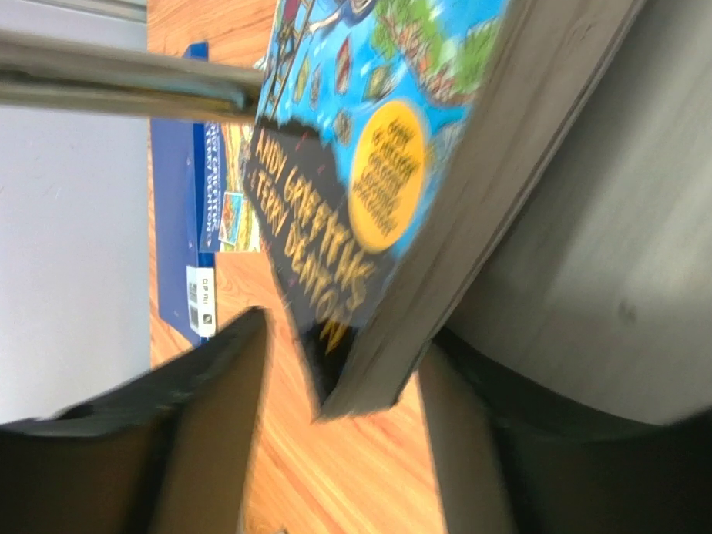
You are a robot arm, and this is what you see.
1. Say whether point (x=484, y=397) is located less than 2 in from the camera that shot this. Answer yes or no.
No
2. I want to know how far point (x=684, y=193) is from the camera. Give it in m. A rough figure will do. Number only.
0.09
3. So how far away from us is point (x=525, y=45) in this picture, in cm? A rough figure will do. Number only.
9
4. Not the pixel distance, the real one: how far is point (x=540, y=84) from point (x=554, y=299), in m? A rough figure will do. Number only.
0.05
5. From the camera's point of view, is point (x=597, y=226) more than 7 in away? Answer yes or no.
No
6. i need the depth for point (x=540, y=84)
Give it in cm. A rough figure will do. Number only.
9
